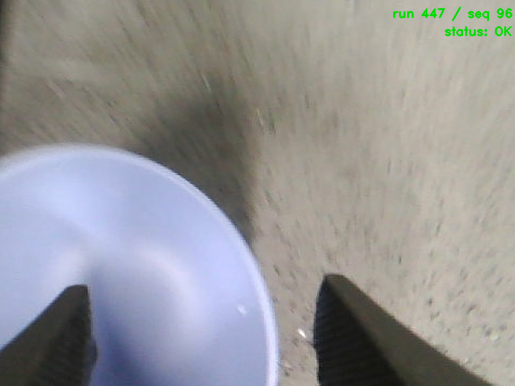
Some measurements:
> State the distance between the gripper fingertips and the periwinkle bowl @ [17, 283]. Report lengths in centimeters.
16.8 centimetres
